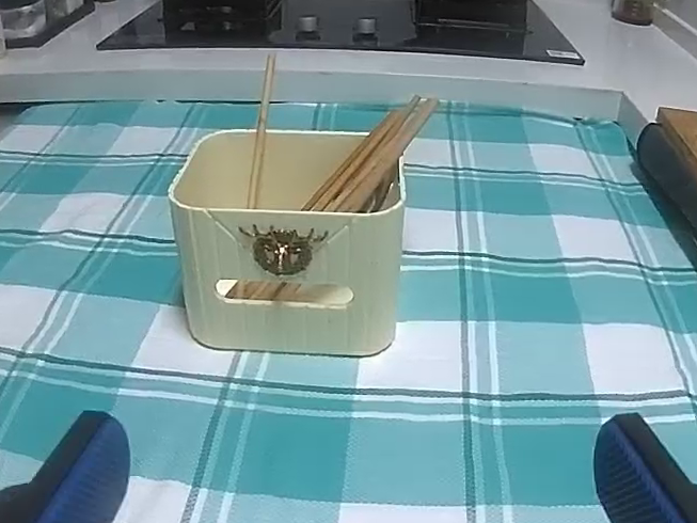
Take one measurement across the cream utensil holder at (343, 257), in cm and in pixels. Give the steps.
Real span: about 15.5 cm
Opposite edges: (175, 236), (401, 246)
Span in the image = sqrt((401 - 175)^2 + (246 - 236)^2) = 226 px
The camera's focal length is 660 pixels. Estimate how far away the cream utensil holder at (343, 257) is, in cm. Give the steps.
Depth = focal length * real span / span in the image = 660 * 15.5 / 226 = 45.3 cm
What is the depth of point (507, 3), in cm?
102.9
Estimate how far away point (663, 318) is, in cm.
52.4
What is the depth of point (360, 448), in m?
0.413
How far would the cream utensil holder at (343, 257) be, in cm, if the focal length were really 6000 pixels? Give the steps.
Depth = focal length * real span / span in the image = 6000 * 15.5 / 226 = 411.5 cm
